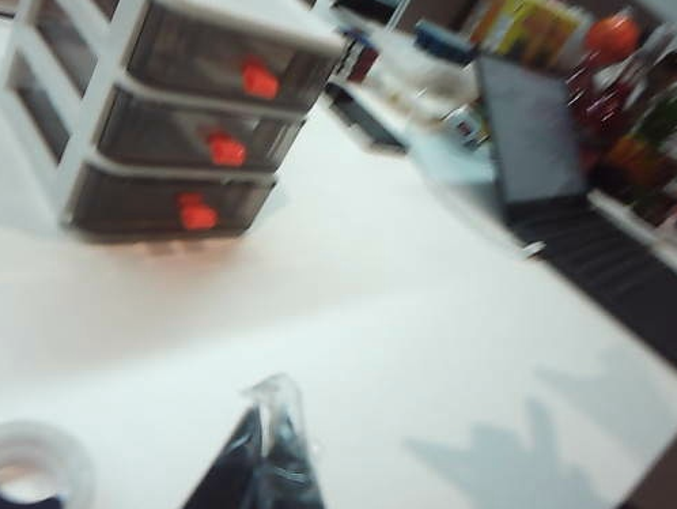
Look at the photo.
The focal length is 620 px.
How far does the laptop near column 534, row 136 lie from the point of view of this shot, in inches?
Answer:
31.3 inches
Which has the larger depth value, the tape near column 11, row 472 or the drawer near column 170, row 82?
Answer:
the drawer
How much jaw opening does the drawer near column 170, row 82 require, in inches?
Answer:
1.5 inches
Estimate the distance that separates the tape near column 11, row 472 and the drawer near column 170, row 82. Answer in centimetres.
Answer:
19.1 centimetres
